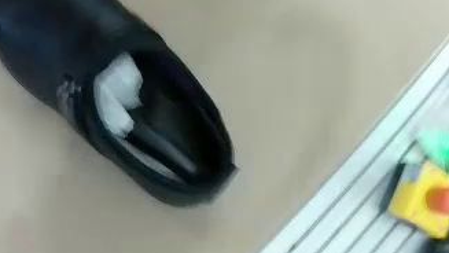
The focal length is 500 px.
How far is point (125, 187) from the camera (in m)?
0.394
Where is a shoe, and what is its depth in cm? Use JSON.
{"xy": [83, 54], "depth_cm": 30.3}
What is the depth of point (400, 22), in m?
0.451
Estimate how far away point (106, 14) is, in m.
0.313
